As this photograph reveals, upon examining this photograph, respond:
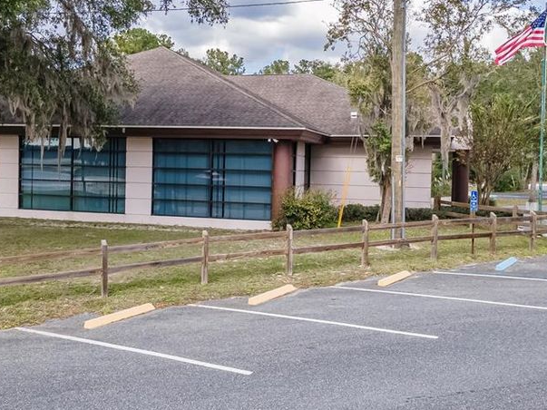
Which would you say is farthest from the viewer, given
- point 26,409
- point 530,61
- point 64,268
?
point 530,61

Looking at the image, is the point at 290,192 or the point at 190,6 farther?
the point at 290,192

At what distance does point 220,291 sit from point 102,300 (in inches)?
74.4

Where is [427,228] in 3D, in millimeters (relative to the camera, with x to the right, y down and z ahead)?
(4579, 674, 17973)

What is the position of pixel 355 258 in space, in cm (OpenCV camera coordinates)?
(178, 115, 1319)

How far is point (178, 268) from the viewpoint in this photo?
1152cm

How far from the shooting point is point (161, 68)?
73.8 feet

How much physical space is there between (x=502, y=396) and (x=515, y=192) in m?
43.5

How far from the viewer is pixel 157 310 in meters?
8.54

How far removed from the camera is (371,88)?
17.1 metres

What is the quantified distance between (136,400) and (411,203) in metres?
17.5

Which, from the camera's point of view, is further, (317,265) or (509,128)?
(509,128)

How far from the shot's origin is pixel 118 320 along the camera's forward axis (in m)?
7.96

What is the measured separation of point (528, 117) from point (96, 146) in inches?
746

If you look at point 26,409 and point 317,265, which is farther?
point 317,265

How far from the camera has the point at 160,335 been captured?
7.27 meters

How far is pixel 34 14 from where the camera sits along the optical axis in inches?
494

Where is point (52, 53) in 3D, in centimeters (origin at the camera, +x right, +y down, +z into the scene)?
(-542, -369, 1416)

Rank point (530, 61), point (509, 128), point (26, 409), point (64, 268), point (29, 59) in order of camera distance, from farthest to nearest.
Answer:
point (530, 61)
point (509, 128)
point (29, 59)
point (64, 268)
point (26, 409)

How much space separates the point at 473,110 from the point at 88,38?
56.0 feet

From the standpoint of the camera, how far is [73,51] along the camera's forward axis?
14472 mm

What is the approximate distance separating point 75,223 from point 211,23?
28.2 ft

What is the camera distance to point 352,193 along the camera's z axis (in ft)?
70.9
